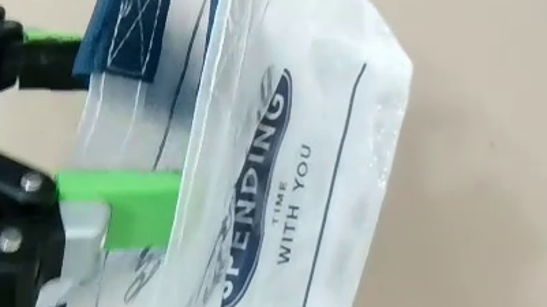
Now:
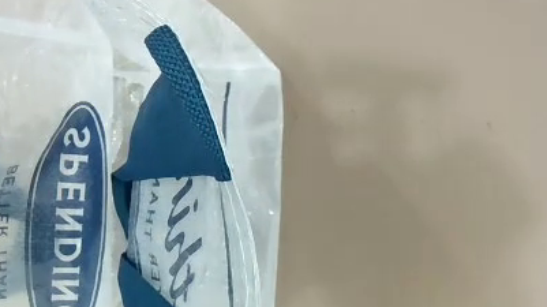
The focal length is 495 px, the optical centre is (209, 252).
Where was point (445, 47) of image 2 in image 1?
[449, 81]
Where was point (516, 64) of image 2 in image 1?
[512, 96]
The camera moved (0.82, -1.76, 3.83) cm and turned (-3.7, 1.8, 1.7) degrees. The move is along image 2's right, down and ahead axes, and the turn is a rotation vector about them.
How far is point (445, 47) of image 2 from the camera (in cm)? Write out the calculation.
Match in image 1: (449, 81)
Lens distortion: too large to triangulate
Depth ≈ 28.4 cm
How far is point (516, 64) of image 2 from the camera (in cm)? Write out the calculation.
Match in image 1: (512, 96)
Lens distortion: too large to triangulate
Depth ≈ 26.6 cm
